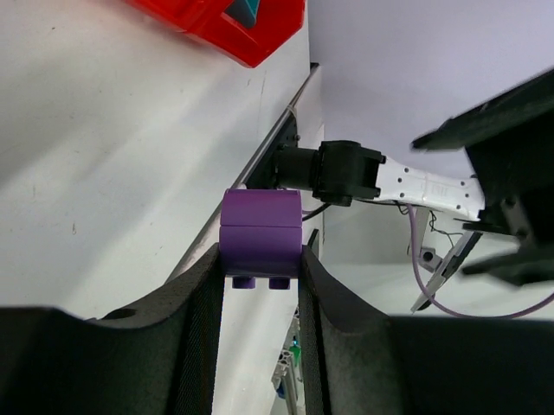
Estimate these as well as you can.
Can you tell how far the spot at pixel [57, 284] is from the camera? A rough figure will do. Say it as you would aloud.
twenty centimetres
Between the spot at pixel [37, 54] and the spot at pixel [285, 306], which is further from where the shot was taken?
the spot at pixel [285, 306]
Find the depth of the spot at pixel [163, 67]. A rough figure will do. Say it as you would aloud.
twenty-six centimetres
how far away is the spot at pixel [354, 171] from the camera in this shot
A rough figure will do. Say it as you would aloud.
forty-four centimetres
